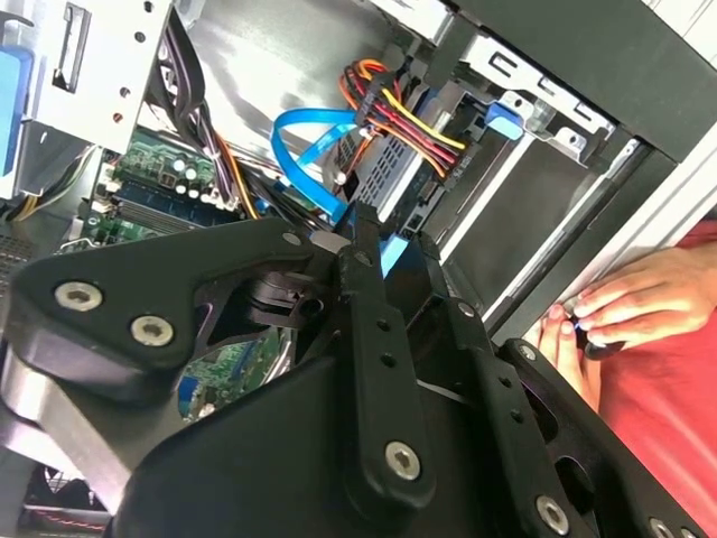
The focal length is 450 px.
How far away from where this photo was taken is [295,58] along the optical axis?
1.026 feet

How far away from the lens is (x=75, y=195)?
1.084 feet

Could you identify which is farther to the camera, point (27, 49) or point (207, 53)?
point (207, 53)

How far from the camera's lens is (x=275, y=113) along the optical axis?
33.2 cm

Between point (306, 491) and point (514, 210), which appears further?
point (514, 210)

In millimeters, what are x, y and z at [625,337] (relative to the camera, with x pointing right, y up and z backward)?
(275, -74, -449)

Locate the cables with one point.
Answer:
(409, 118)

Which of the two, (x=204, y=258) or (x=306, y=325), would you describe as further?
(x=306, y=325)

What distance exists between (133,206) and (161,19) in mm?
194

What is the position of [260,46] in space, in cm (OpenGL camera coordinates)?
(-6.6, 15.1, -30.4)

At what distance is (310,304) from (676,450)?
0.704 meters

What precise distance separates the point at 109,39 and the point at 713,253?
584 mm

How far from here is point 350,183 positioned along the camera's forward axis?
0.285 m

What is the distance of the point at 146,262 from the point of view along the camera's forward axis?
82 mm

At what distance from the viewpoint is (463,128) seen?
0.201m

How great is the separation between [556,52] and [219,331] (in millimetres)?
158

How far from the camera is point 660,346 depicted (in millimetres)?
634

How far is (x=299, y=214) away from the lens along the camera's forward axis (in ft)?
0.986
